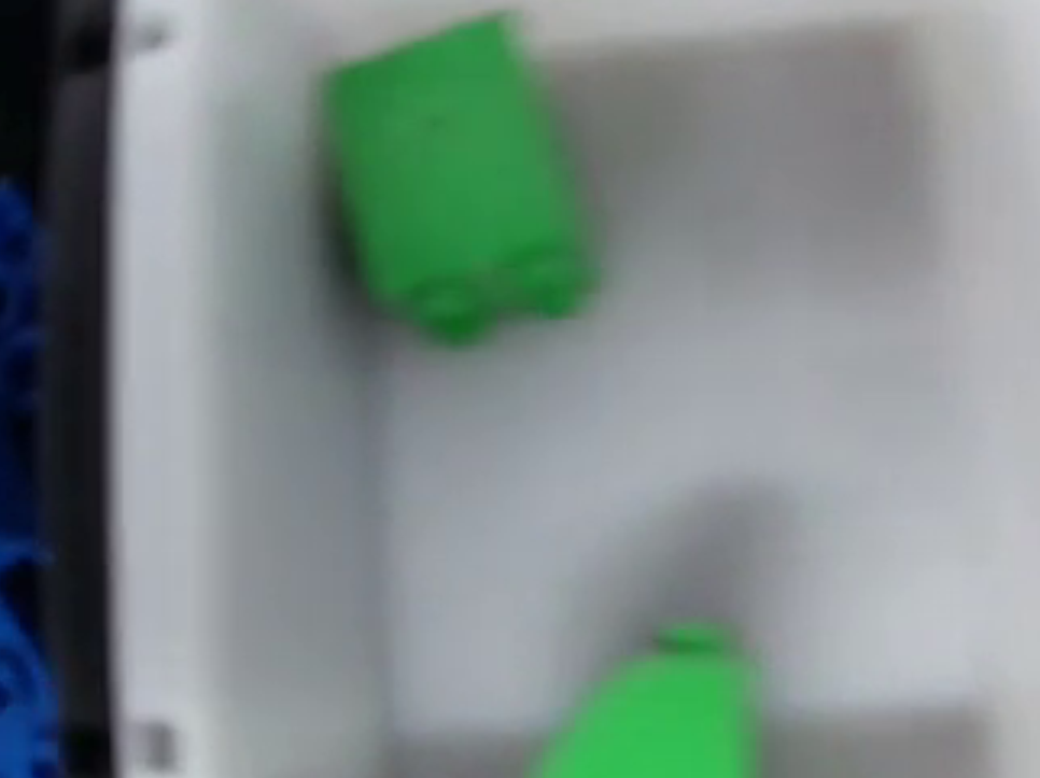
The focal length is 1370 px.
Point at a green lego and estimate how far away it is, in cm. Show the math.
Location: (457, 185)
Edge pixels: (416, 43), (494, 320)
Apparent span = √((494 − 416)² + (320 − 43)²) = 288 px
Physical span ≈ 4.5 cm
Depth = focal length × physical span ÷ apparent span = 1370 × 4.5 ÷ 288 = 21.4 cm
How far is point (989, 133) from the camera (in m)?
0.19
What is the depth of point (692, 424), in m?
0.22
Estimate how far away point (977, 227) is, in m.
0.20
